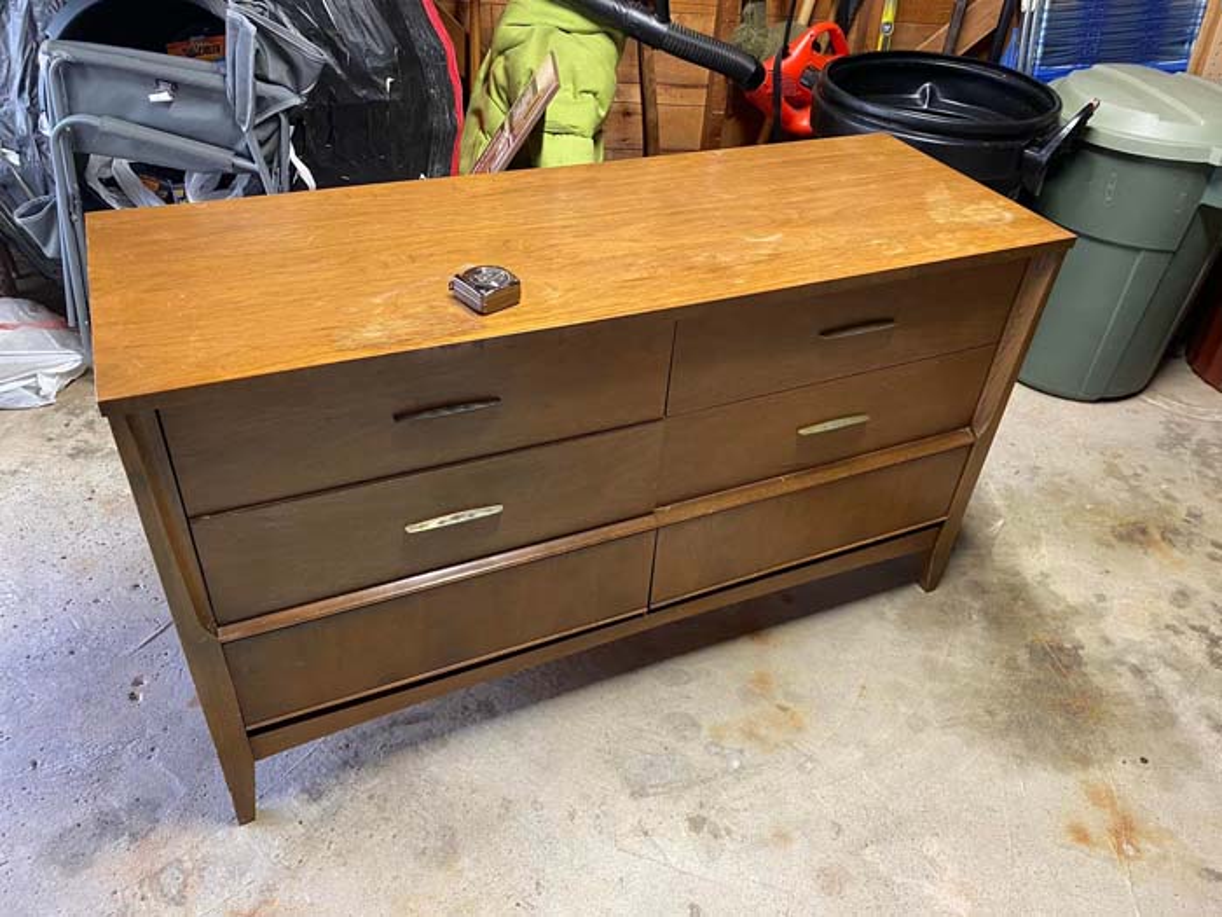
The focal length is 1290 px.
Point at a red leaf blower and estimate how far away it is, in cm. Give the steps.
Position in the image: (798, 77)
Edge pixels: (781, 126), (830, 23)
Apparent size = √((830 - 781)² + (126 - 23)²) = 114 px
Physical size ≈ 27.6 cm
Depth = focal length · physical size / apparent size = 1290 · 27.6 / 114 = 312.3 cm
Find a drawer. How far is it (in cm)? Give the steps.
Position in the image: (412, 411)
Edge pixels: (175, 456), (667, 362)
Apparent size = √((667 - 175)² + (456 - 362)²) = 501 px
Physical size ≈ 58.9 cm
Depth = focal length · physical size / apparent size = 1290 · 58.9 / 501 = 151.7 cm
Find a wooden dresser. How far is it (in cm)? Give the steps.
Position in the image: (543, 409)
Edge pixels: (138, 493), (1039, 304)
Apparent size = √((1039 - 138)² + (493 - 304)²) = 921 px
Physical size ≈ 119.7 cm
Depth = focal length · physical size / apparent size = 1290 · 119.7 / 921 = 167.7 cm
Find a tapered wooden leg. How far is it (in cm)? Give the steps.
Position in the image: (187, 599)
Edge pixels: (131, 414), (250, 820)
Apparent size = √((250 - 131)² + (820 - 414)²) = 423 px
Physical size ≈ 49.1 cm
Depth = focal length · physical size / apparent size = 1290 · 49.1 / 423 = 149.7 cm
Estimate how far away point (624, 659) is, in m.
2.062
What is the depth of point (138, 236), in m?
1.631
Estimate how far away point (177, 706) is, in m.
1.931
